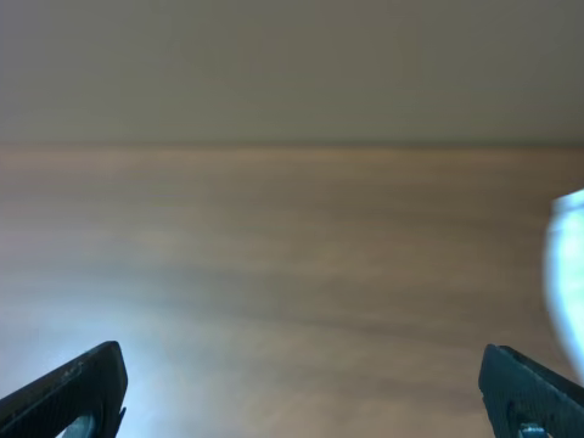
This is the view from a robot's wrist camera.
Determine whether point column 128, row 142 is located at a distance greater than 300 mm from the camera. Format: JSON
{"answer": true}
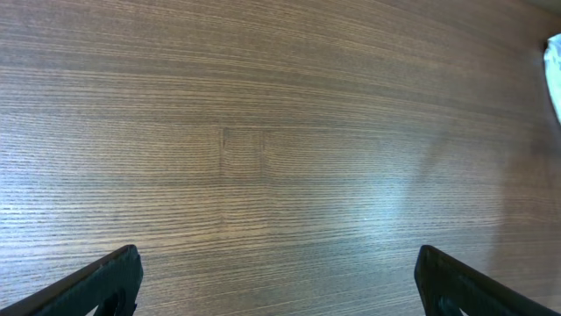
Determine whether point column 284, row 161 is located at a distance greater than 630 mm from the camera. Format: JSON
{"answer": false}
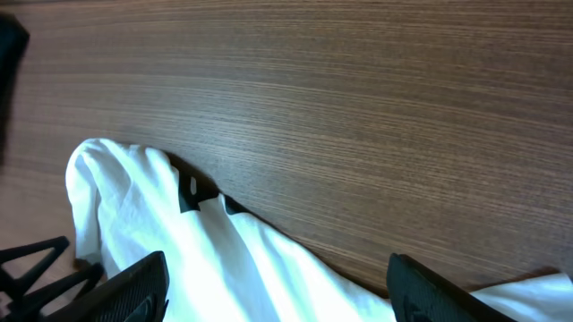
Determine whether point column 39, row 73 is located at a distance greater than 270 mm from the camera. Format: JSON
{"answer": true}
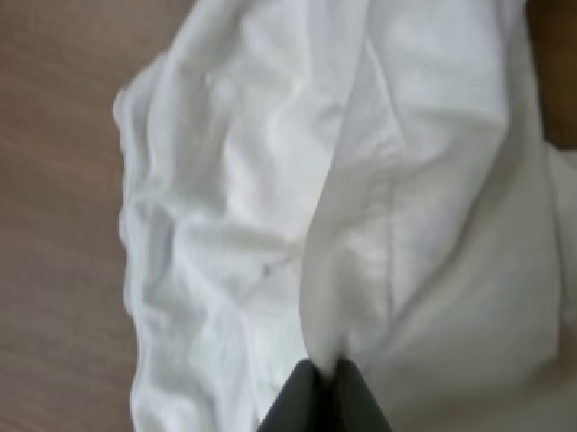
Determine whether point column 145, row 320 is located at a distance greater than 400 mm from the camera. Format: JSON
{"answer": false}
